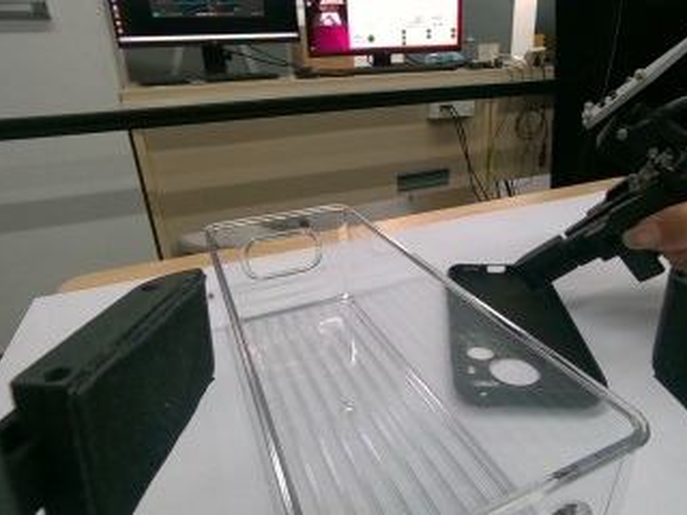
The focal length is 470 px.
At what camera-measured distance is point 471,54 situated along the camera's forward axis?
2094 millimetres

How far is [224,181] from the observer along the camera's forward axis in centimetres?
144.2

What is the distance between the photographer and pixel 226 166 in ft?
4.68

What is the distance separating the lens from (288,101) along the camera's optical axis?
1112mm

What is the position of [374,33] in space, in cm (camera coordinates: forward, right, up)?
(175.5, 12.0, 85.1)

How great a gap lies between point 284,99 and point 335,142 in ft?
1.36

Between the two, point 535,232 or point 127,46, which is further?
point 127,46

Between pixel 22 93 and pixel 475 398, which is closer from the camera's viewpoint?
pixel 475 398

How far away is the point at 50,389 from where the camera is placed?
0.194 ft

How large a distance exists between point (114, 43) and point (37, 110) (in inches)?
18.90

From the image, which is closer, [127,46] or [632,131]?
[632,131]

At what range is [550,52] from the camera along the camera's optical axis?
1649 mm

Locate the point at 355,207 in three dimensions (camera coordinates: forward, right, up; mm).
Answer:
(1618, 44, 175)

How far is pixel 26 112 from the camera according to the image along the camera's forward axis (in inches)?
46.66

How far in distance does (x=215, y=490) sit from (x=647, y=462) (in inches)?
7.65

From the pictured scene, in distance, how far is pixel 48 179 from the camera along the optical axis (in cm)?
125.7

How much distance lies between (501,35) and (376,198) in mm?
2293

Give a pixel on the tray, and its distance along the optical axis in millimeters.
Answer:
(398, 376), 269 millimeters

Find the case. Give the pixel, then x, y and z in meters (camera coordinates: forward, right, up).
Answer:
(514,346), at (0.173, 0.065, -0.034)
